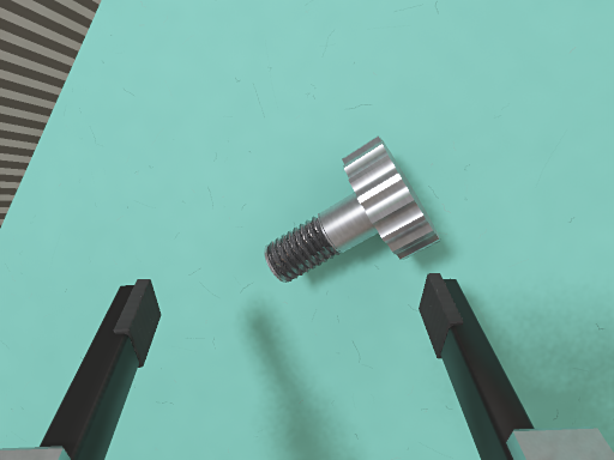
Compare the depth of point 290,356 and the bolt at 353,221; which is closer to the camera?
the bolt at 353,221
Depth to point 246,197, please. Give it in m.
0.202 meters
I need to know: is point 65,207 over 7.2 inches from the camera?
yes
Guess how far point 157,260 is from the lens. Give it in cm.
22.3 centimeters
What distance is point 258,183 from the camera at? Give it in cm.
20.0 centimeters
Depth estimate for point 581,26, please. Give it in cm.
15.1 centimeters
